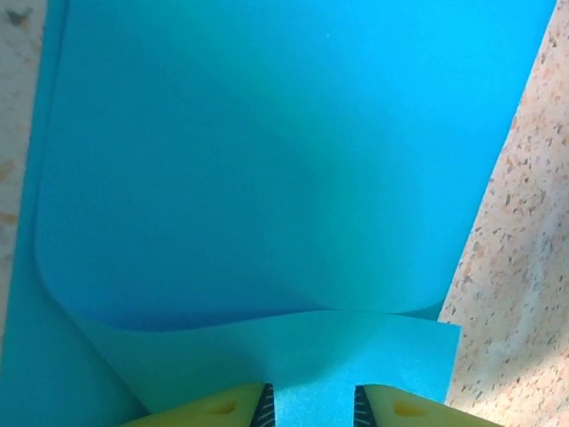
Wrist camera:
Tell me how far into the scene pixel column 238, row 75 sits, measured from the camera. roughly 72 millimetres
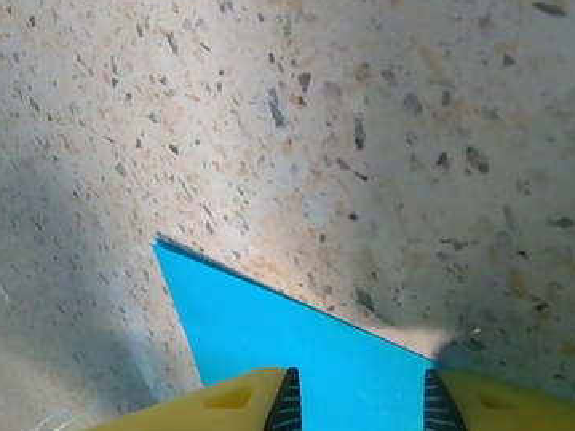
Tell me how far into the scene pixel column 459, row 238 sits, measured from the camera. roughly 77 millimetres
